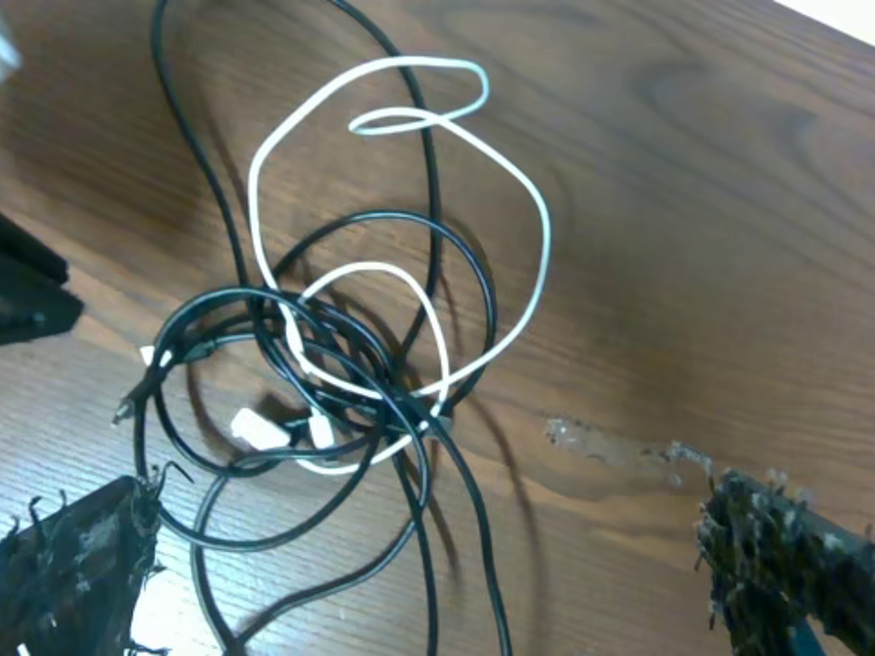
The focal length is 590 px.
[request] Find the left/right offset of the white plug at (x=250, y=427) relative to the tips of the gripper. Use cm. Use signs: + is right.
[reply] -8.5
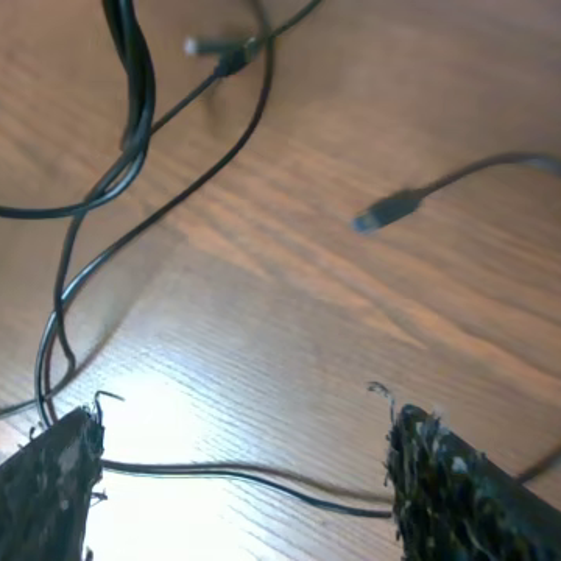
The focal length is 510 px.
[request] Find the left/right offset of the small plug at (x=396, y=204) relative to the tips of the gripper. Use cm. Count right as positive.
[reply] 10.3
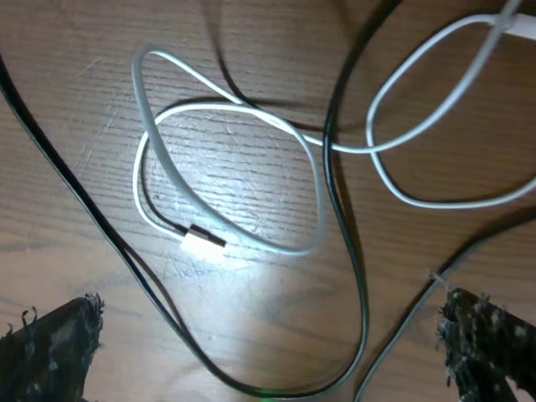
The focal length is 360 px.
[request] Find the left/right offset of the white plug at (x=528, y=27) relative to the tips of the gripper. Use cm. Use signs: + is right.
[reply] 11.8
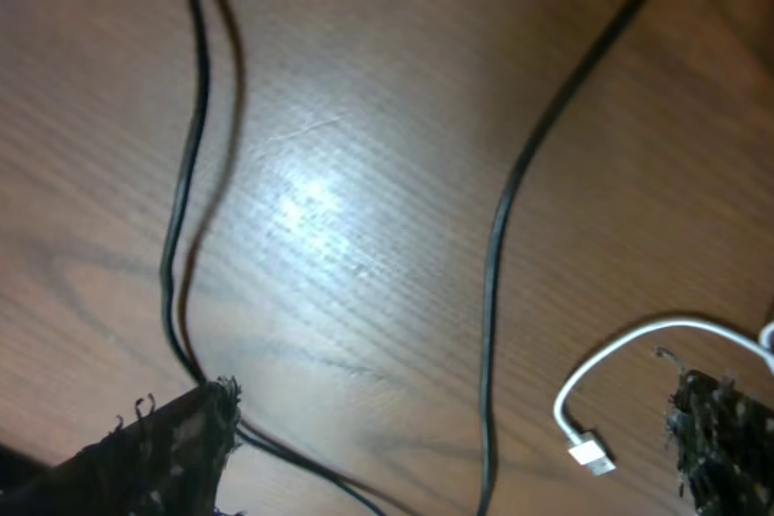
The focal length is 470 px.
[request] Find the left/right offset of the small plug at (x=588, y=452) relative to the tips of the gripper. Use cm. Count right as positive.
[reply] 7.5
